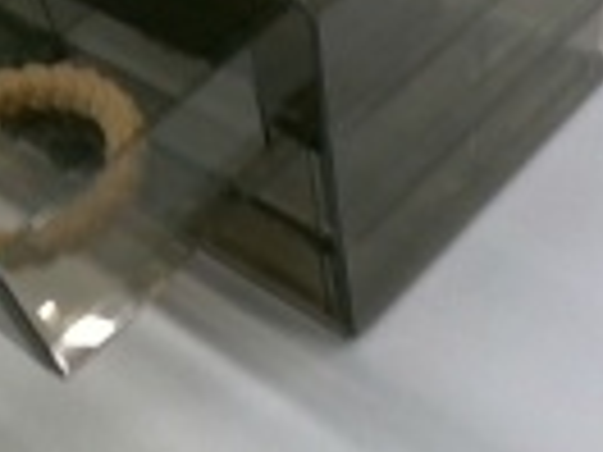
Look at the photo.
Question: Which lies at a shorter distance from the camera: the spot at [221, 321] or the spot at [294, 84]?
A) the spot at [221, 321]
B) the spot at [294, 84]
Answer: B

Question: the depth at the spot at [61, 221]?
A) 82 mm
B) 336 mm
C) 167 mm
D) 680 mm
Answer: C

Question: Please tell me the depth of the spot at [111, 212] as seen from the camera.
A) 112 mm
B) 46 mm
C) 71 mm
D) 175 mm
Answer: D

